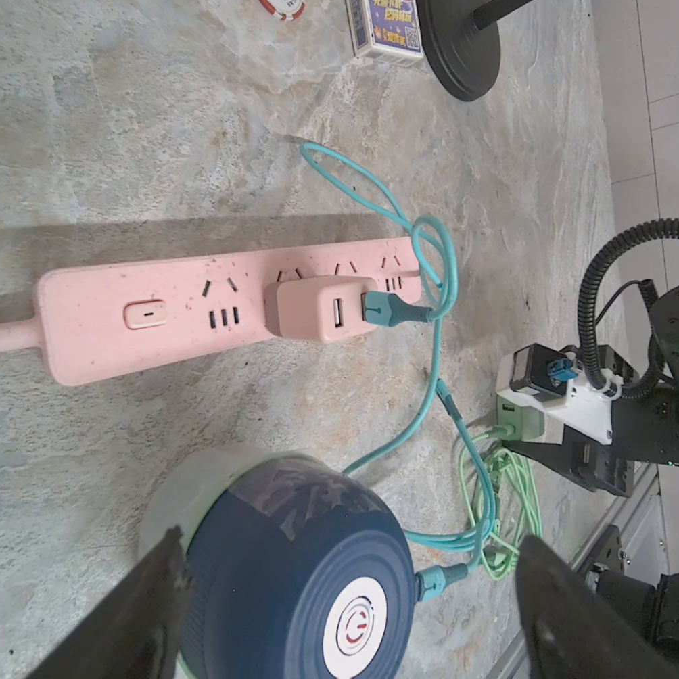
- How far is the pink power strip @ (x=131, y=316) in front of your fingers, counting only the gripper's forward direction?
A. 91.0 centimetres B. 43.9 centimetres C. 10.2 centimetres D. 21.2 centimetres
- C
- Sideways, where's the pink power strip @ (x=131, y=316) compared to the fingertips?
A. left: 9.2 centimetres B. right: 9.2 centimetres
- A
